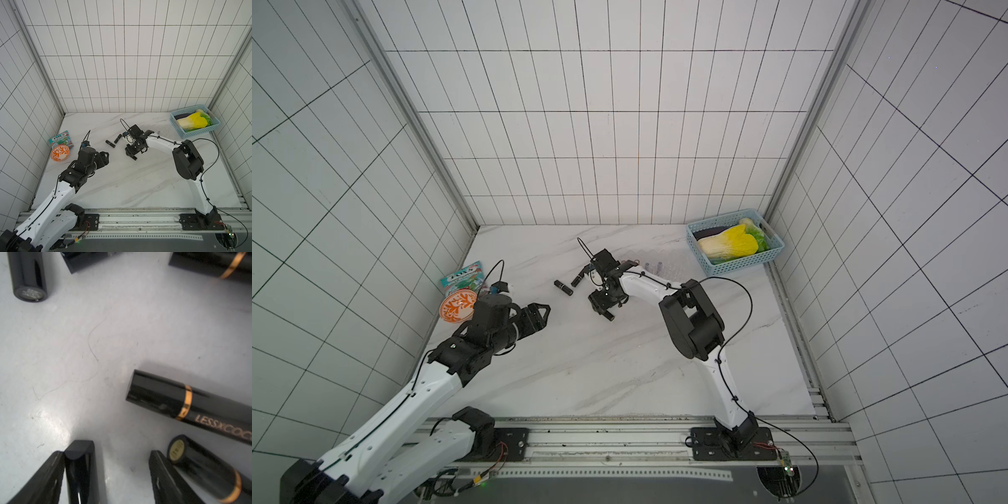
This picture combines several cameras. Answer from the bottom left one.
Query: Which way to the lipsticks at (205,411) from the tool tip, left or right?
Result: Right
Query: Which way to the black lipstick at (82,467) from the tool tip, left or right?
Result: Left
